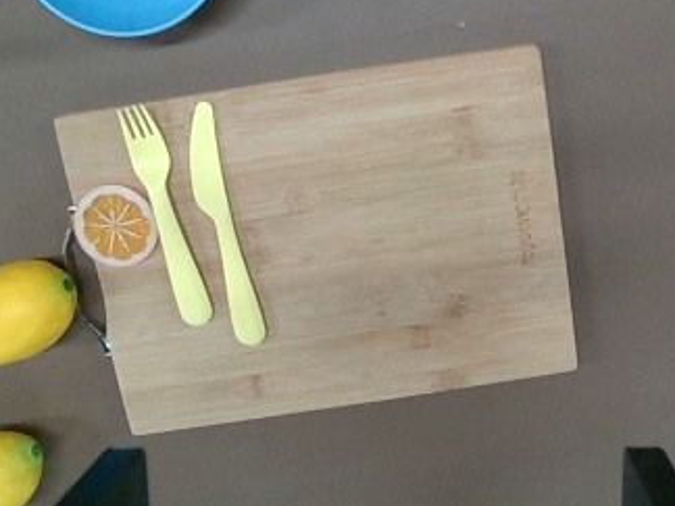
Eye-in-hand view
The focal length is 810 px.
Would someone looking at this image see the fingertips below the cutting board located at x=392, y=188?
yes
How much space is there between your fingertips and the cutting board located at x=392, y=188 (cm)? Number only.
39.4
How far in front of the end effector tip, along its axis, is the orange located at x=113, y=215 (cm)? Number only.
38.4
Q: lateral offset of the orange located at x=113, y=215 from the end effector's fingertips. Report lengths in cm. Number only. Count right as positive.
-21.1
